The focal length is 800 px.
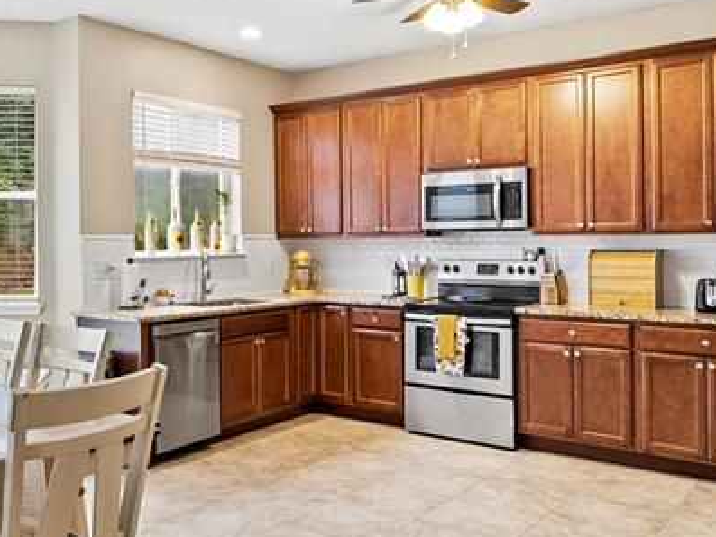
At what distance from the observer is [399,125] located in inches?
241

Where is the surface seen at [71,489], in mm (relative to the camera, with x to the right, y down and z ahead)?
(-739, 566, 1949)

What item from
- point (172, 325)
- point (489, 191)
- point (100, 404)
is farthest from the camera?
point (489, 191)

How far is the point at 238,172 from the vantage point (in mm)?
6243

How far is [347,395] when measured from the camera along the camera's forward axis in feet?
19.6

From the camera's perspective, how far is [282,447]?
5.20m

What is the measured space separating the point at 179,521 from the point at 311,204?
328 cm

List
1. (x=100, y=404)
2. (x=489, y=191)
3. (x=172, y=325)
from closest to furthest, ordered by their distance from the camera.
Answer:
(x=100, y=404)
(x=172, y=325)
(x=489, y=191)

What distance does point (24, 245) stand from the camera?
4.88 meters

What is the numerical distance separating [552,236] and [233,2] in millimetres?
2737

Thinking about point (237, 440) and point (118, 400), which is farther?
point (237, 440)

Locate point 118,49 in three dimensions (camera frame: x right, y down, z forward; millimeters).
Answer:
(-1615, -1468, 5066)

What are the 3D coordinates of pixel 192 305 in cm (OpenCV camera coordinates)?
(-121, 26, 554)

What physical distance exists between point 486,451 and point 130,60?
11.3ft

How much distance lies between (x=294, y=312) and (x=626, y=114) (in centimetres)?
252

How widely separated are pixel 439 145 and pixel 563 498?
259 cm

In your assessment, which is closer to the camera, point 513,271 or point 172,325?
point 172,325

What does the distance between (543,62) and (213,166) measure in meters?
2.41

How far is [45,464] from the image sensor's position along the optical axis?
202 centimetres

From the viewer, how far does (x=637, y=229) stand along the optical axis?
5352mm

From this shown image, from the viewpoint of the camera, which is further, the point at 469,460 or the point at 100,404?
the point at 469,460

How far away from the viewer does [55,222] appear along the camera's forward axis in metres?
4.96

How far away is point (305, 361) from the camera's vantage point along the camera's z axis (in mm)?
6024
